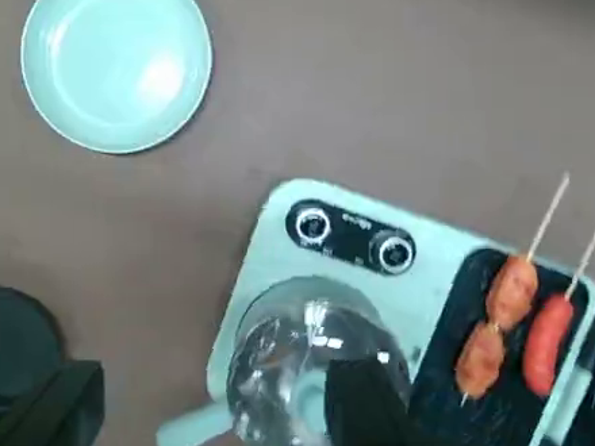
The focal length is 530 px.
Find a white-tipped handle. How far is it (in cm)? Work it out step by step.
Pixel: (185, 433)
Edges: (187, 414), (201, 445)
Size in the image = sqrt((201 - 187)**2 + (445 - 414)**2) = 34 px
True size ~ 3.1 cm
Distance from the camera = focal length * true size / size in the image = 530 * 3.1 / 34 = 48.3 cm
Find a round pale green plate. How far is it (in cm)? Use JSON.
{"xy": [116, 41], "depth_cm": 55.3}
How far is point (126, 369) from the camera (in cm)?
59.2
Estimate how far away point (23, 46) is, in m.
0.542
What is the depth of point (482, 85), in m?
0.558
